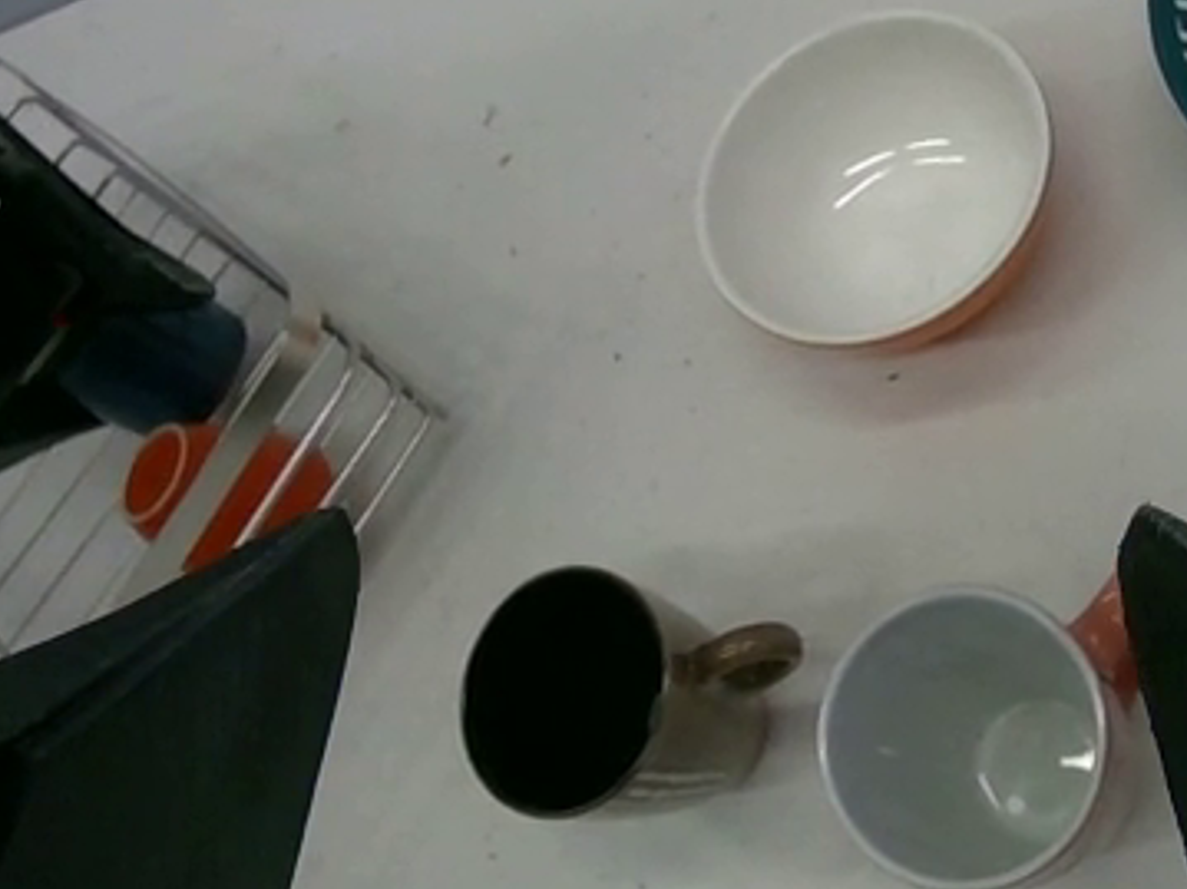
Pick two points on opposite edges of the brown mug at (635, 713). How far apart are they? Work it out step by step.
Actual span ≈ 9.4 cm
Edge pixels: (467, 663), (762, 751)
Span in pixels = √((762 - 467)² + (751 - 663)²) = 308 px
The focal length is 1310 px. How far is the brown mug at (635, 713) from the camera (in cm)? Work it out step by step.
Depth = focal length × actual span / span in pixels = 1310 × 9.4 / 308 = 40.0 cm
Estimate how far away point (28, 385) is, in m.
0.46
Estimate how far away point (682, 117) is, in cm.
51.9
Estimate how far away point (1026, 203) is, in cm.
37.6
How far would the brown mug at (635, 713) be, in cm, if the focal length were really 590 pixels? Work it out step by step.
Depth = focal length × actual span / span in pixels = 590 × 9.4 / 308 = 18.0 cm
